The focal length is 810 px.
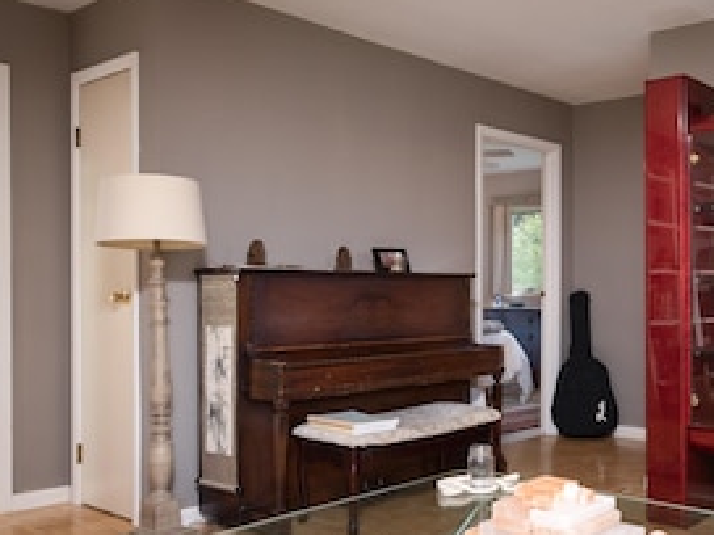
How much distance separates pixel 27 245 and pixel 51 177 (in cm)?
35

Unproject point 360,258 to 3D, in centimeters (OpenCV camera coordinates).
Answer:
(4, -4, 452)

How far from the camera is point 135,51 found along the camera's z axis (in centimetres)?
389

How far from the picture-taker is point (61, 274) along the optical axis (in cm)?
431

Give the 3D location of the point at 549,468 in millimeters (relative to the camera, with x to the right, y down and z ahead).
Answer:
(1114, 1159, 4508)

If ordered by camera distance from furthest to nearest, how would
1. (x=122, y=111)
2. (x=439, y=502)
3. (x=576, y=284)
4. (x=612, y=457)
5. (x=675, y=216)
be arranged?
(x=576, y=284) > (x=612, y=457) > (x=122, y=111) > (x=675, y=216) > (x=439, y=502)

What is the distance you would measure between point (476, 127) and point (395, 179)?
815mm

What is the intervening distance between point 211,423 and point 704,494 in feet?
7.33

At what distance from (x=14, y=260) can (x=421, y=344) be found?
197cm

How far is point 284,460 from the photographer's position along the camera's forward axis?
346 centimetres

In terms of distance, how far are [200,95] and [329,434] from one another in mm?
1642

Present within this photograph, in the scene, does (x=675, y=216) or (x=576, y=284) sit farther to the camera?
(x=576, y=284)

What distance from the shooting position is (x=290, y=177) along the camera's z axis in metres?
4.22

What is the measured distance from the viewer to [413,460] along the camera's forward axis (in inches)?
150

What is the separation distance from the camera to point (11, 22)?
4220 mm

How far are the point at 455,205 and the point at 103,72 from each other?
206 centimetres

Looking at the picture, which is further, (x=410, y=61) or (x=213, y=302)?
(x=410, y=61)

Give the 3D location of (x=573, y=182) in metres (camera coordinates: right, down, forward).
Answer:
(1.60, -0.62, 5.83)

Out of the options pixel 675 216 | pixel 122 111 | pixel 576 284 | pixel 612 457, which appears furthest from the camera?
pixel 576 284

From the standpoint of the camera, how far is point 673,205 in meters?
3.32

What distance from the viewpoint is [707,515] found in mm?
2095

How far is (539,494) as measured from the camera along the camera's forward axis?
180cm

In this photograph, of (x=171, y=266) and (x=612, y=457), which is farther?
(x=612, y=457)
